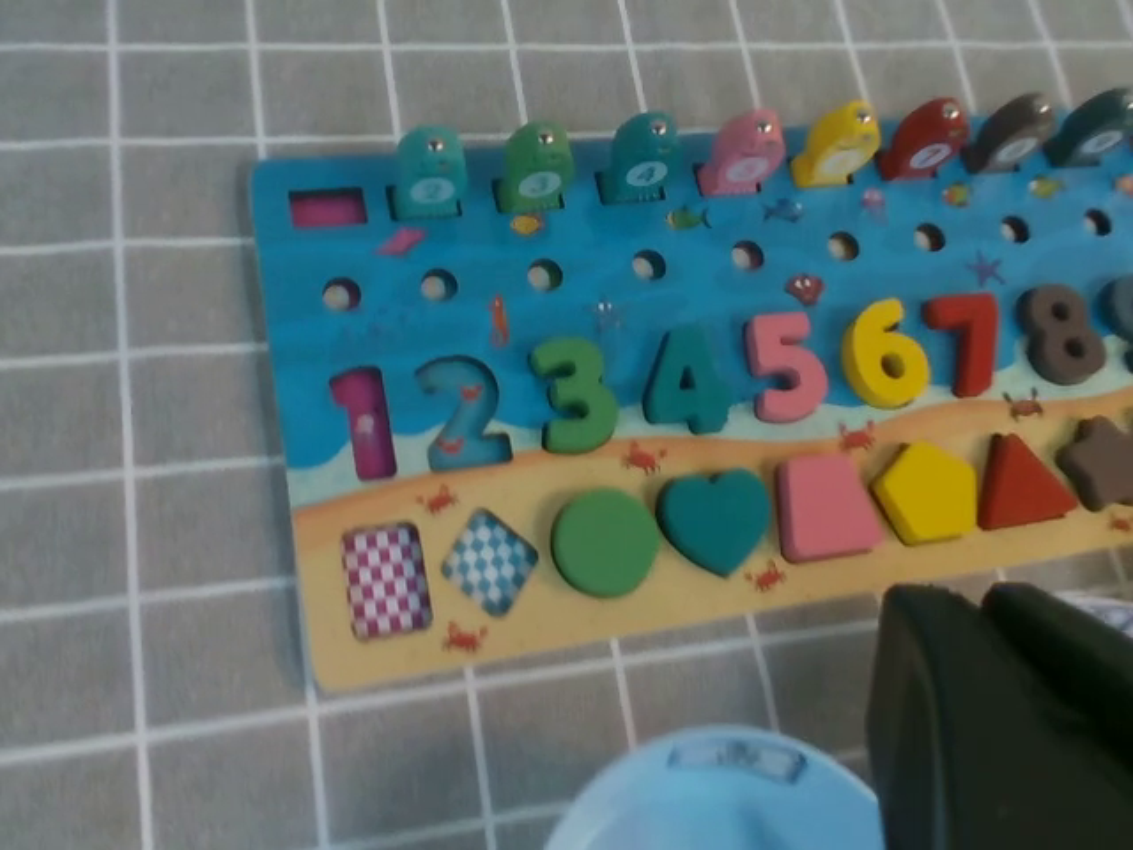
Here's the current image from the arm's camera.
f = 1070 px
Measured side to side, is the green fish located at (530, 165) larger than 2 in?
no
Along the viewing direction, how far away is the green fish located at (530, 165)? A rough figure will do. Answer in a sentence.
The depth of the green fish located at (530, 165) is 36 cm.
